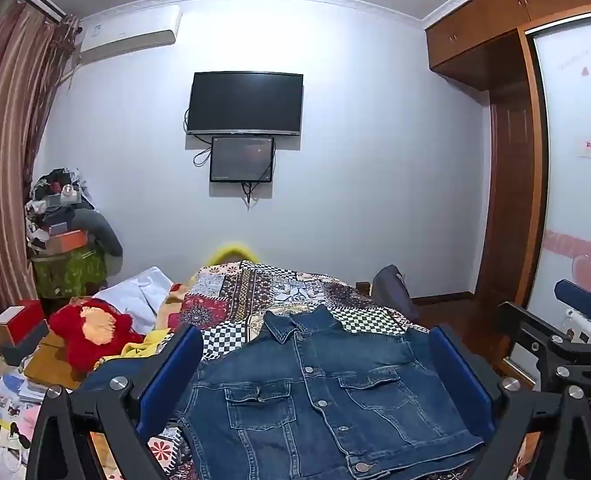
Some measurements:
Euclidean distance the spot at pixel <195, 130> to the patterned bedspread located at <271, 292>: 122.4 cm
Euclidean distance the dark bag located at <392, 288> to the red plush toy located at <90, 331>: 180.0 cm
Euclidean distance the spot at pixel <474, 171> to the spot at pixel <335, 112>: 137.6 cm
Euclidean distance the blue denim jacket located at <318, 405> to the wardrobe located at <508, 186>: 229.9 cm
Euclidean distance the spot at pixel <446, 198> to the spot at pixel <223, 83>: 192.7 cm
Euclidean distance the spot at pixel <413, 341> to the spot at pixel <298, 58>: 187.7 cm
